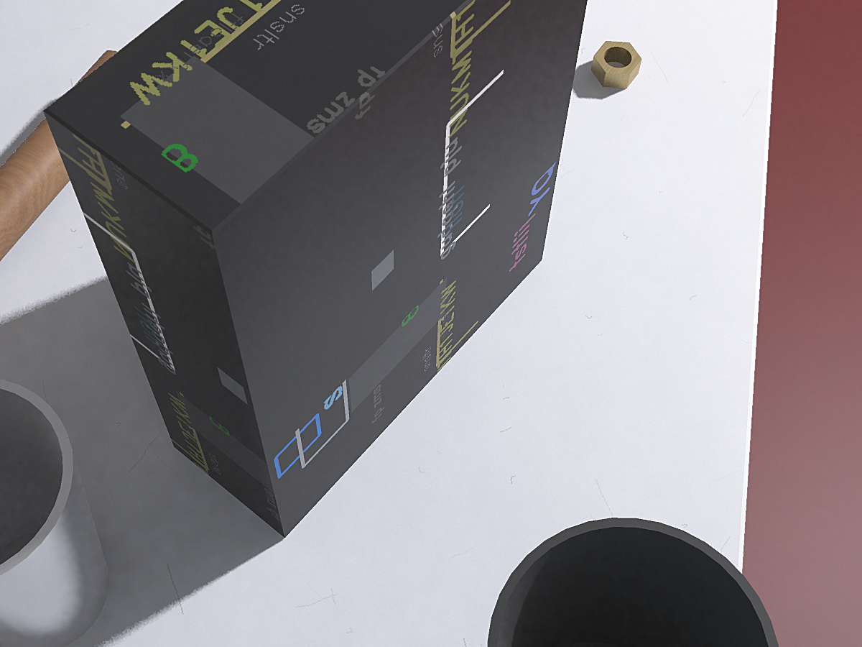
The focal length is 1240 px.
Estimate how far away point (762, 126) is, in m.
0.565
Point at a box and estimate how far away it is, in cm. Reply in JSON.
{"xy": [315, 212], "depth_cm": 32.5}
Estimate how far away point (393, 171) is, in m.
0.350
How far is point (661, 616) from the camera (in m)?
0.412
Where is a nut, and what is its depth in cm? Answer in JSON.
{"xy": [618, 55], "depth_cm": 57.9}
